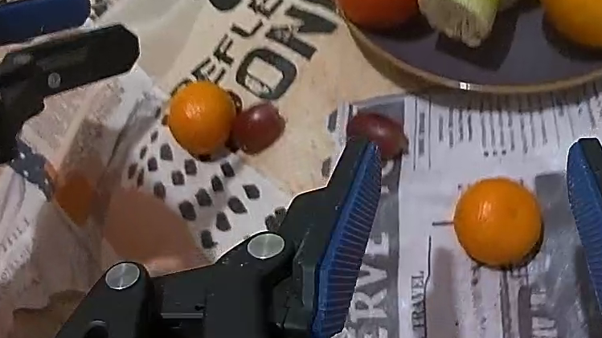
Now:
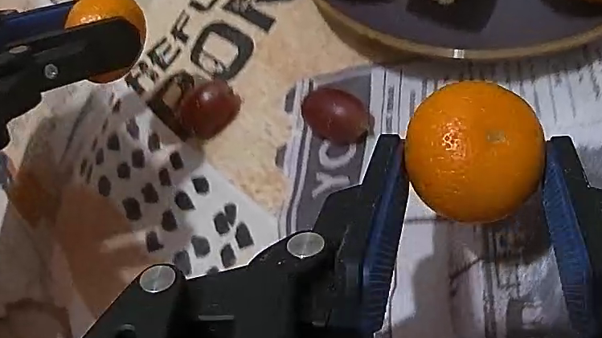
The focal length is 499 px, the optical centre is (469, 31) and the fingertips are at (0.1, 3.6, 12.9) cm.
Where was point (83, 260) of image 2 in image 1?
[134, 255]
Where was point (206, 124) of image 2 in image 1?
[256, 140]
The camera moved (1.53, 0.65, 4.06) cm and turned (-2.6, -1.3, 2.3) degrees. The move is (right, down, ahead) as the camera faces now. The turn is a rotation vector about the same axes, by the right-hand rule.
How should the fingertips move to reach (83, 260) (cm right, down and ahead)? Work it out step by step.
In image 1: (134, 255)
Lens distortion: too large to triangulate
Depth ~ 15.2 cm
Right of the camera ~ -17.1 cm
Down from the camera ~ 10.1 cm
Offset = (right, down, depth) - fingertips = (-17.1, 10.1, 15.2) - (0.1, 3.6, 12.9) = (-17.2, 6.5, 2.3) cm
Between the fingers? no
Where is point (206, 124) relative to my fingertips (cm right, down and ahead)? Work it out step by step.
In image 1: (256, 140)
Lens distortion: too large to triangulate
Depth ~ 18.9 cm
Right of the camera ~ -11.3 cm
Down from the camera ~ 3.9 cm
Offset = (right, down, depth) - fingertips = (-11.3, 3.9, 18.9) - (0.1, 3.6, 12.9) = (-11.4, 0.3, 6.0) cm
Between the fingers? no
